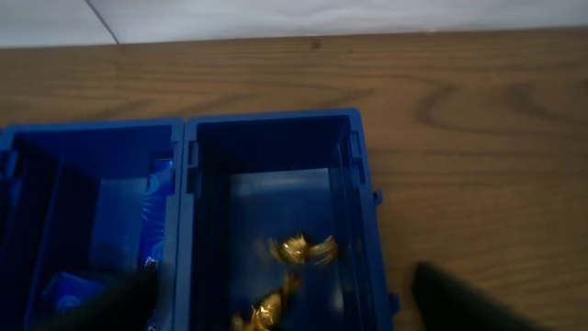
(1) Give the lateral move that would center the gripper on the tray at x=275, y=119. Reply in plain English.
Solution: 12 mm to the left to line up with the tray at x=275, y=119.
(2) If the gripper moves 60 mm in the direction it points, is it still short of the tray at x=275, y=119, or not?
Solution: yes
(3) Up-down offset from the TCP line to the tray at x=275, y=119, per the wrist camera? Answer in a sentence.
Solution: It's 17 mm up.
